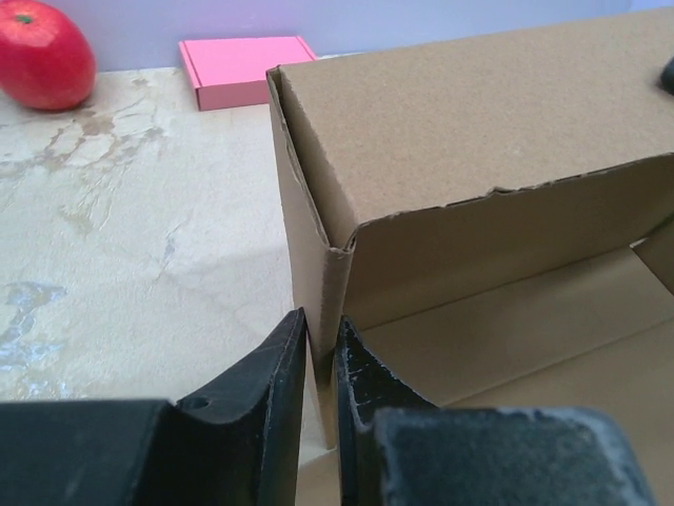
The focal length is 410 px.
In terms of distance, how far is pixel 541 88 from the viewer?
107 mm

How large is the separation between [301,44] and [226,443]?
1.503 feet

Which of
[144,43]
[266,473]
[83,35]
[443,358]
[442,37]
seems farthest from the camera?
[442,37]

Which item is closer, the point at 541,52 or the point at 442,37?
the point at 541,52

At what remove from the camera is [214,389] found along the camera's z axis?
82 mm

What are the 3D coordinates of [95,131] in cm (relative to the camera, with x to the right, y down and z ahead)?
(-20.7, -10.4, 33.9)

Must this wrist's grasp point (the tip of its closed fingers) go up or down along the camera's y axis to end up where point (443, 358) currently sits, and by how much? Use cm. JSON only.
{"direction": "down", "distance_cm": 3.7}

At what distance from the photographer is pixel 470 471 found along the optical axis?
0.030 metres

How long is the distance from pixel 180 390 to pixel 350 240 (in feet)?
0.598

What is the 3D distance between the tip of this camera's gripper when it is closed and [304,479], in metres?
0.107

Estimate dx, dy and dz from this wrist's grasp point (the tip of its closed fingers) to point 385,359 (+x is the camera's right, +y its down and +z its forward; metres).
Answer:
(0.033, 0.038, 0.098)

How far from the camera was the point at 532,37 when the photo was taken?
0.395 feet

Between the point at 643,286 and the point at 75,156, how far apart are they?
0.419 m

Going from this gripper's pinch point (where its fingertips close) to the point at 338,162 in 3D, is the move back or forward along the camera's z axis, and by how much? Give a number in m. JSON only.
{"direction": "back", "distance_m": 0.059}

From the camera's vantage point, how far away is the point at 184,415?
4.0 cm

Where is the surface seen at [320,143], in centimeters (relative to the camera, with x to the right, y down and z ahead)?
(-0.5, -2.5, 9.3)

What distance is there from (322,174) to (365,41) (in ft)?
1.513

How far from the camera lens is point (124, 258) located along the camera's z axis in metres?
0.269

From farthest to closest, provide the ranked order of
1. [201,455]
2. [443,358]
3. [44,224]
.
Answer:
[44,224]
[443,358]
[201,455]

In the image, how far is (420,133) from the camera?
0.313 feet

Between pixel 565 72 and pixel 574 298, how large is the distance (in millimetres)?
188

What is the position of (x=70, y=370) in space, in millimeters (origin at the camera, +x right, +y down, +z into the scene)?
(-149, 62, 221)

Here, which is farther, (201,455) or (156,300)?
(156,300)

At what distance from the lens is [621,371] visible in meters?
0.244

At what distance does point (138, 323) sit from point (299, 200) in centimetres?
18.8

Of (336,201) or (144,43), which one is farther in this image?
(144,43)

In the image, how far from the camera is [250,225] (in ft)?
0.994
